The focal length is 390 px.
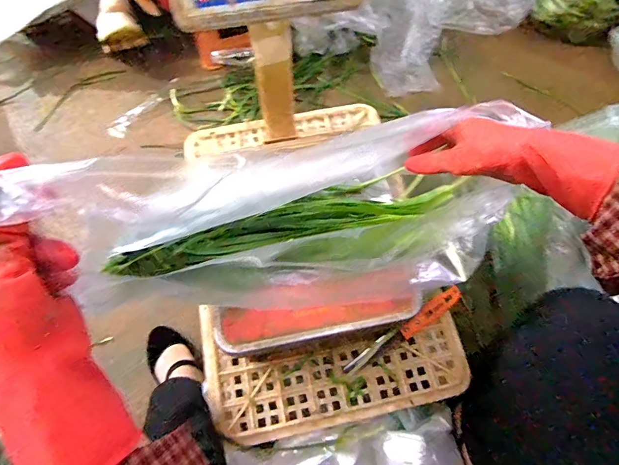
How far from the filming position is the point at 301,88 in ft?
3.348

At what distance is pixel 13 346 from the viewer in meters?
0.213

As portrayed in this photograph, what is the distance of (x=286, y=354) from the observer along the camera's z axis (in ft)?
1.948

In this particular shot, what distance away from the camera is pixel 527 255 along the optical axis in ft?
2.300

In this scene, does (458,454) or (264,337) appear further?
(458,454)

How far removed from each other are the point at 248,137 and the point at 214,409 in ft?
1.613

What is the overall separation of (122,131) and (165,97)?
142 mm

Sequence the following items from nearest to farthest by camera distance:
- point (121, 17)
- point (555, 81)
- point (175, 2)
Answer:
point (175, 2) → point (121, 17) → point (555, 81)

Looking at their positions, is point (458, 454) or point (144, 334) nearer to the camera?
point (458, 454)

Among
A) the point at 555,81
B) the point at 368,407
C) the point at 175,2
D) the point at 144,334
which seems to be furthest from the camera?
the point at 555,81

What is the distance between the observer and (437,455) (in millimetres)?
570

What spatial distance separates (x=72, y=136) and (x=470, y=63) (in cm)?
112.6

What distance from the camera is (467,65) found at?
1.166 meters

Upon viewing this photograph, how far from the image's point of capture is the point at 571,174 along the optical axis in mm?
332

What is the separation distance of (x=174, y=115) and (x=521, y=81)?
0.982 meters

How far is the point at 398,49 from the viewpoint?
38.88 inches

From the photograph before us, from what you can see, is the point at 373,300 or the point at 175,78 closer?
the point at 373,300

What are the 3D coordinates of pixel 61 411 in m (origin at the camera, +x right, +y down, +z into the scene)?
(-0.147, 0.107, 0.231)

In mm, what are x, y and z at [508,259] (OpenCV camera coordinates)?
(379, 51, 730)

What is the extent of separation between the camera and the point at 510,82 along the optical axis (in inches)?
44.43

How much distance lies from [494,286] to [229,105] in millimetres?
755

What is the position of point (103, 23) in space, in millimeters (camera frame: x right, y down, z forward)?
(-507, -514, 957)

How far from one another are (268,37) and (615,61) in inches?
34.49
